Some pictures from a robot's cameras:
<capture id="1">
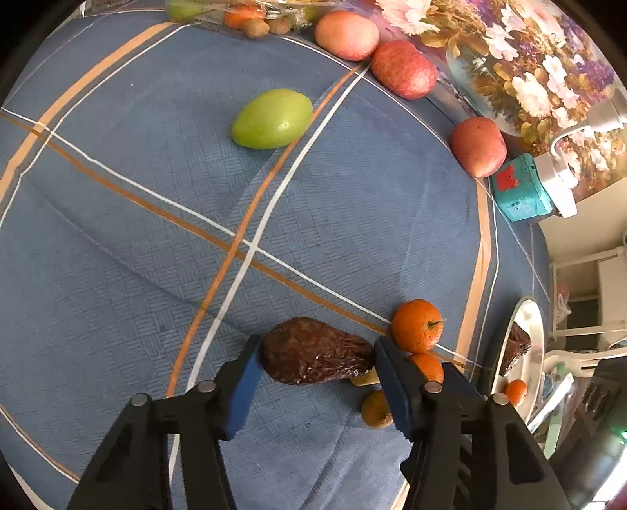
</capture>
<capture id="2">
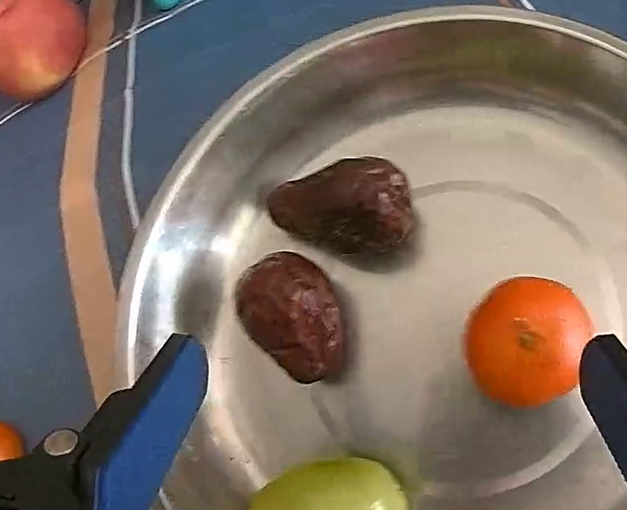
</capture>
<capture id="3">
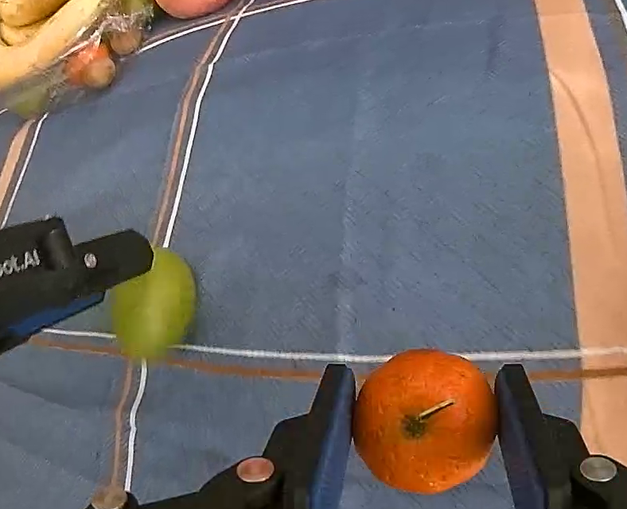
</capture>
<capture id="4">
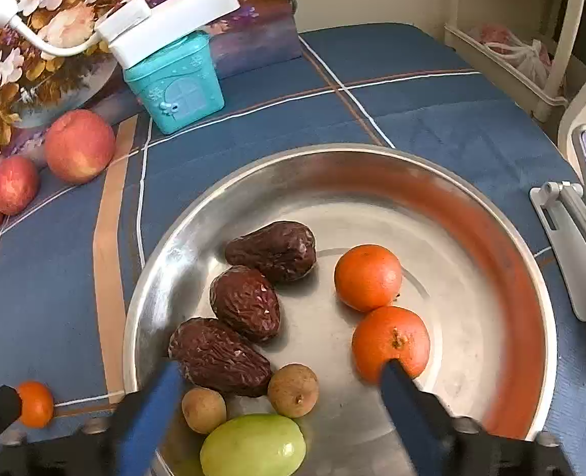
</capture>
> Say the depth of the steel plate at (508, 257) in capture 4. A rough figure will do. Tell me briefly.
I'd say 14 cm.
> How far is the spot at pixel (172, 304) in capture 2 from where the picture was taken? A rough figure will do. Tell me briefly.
17 cm, roughly.
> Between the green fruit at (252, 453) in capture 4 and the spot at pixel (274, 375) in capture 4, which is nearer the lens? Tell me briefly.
The green fruit at (252, 453) in capture 4, I think.
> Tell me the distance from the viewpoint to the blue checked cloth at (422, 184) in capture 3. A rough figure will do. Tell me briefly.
Maybe 19 cm.
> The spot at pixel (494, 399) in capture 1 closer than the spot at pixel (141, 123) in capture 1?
yes
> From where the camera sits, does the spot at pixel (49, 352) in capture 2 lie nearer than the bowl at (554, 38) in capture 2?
no
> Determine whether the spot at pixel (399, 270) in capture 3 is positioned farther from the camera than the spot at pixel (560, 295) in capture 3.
yes
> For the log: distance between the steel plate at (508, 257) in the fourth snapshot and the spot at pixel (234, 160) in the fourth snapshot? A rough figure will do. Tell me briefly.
It's about 20 cm.
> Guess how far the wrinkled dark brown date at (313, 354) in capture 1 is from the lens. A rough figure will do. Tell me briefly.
Maybe 10 cm.
